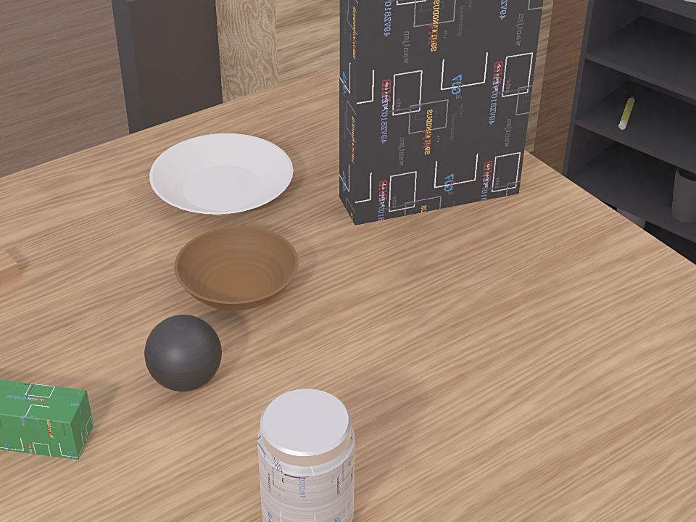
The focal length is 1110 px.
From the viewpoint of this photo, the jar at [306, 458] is 30.8 inches away.
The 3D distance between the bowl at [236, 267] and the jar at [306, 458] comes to 14.1 inches.
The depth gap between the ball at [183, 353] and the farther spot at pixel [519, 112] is 8.3 inches.
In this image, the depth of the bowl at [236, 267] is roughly 43.5 inches.
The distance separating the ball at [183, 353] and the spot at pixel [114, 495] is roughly 5.0 inches.
